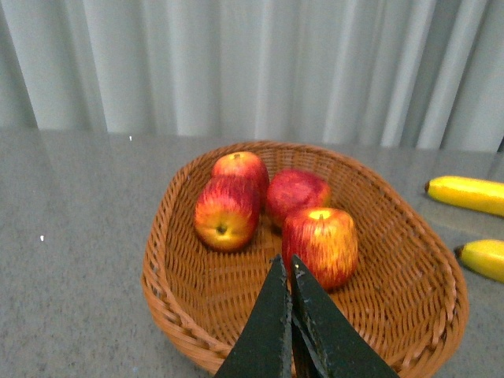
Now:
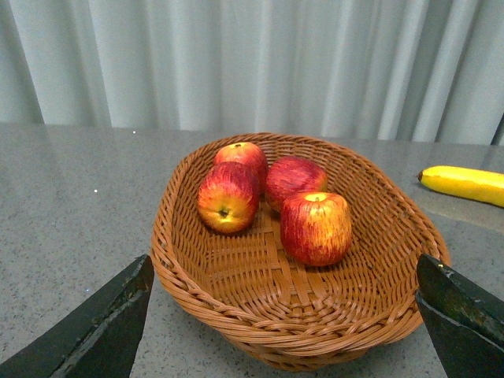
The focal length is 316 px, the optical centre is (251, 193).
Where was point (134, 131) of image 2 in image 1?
[130, 137]
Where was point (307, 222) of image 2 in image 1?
[311, 243]
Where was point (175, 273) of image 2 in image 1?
[167, 304]
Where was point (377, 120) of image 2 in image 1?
[380, 125]
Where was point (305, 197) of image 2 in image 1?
[309, 214]
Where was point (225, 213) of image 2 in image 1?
[223, 229]
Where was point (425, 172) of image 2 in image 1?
[432, 183]
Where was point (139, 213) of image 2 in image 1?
[133, 225]
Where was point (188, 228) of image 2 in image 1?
[184, 246]
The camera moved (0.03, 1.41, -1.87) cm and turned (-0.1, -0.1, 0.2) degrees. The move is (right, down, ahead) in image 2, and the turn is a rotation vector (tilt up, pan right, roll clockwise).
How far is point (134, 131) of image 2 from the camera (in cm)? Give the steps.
Match in image 1: (130, 137)
Lens distortion: small
Without the rotation = (130, 137) rotated by (0.1, 0.1, -0.2) degrees = (130, 137)
Disparity in y = 137 - 131 = 6 px, too small to triangulate
Depth by eye ≈ 64.7 cm
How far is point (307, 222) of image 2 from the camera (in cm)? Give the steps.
Match in image 1: (311, 243)
Lens distortion: small
Without the rotation = (311, 243) rotated by (0.1, 0.1, -0.2) degrees = (312, 242)
Disparity in y = 242 - 222 = 20 px
Pixels from centre = 242 - 193 = 49 px
Depth = (focal length × move down - pixels from centre × move ahead) / disparity = (316 × 1.41 - 49 × (-1.87)) / 20 = (445.56 - (-91.63)) / 20 = 537.19 / 20 = 26.9 cm
